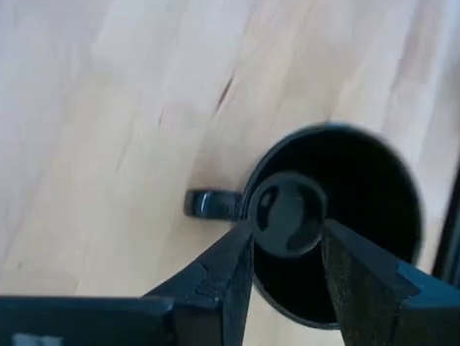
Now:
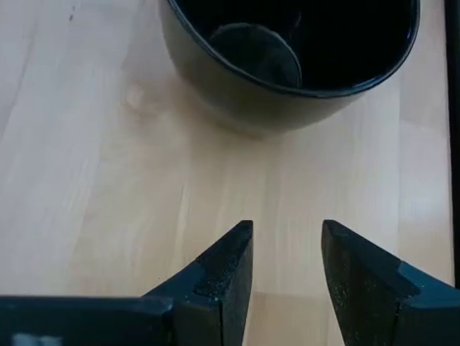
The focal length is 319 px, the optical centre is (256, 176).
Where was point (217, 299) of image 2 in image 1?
on the gripper
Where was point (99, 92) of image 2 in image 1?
[174, 190]
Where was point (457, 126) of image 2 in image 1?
[448, 235]
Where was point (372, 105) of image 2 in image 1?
hidden
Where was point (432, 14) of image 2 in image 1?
[455, 132]
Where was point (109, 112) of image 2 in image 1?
[179, 206]
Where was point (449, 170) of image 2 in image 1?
[431, 272]
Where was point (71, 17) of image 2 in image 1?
[160, 124]
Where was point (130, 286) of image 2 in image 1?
hidden
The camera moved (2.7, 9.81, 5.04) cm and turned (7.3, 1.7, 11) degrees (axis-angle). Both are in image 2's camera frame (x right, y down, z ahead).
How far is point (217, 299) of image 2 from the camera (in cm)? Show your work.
Same point in image 1: it moves with the camera, so can't triangulate
Depth by eye ≈ 5.8 cm
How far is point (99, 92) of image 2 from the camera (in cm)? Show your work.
Same point in image 1: (174, 190)
Lens distortion: small
Without the rotation = (174, 190) rotated by (-7.3, -1.7, -11) degrees = (171, 248)
Parallax in y = 248 - 92 = 156 px
Pixels from centre = 248 - 176 = 72 px
Depth = (focal length × move down - pixels from centre × move ahead) / parallax = (319 × 9.81 - 72 × 5.04) / 156 = (3129.39 - 362.88) / 156 = 2766.51 / 156 = 17.7 cm
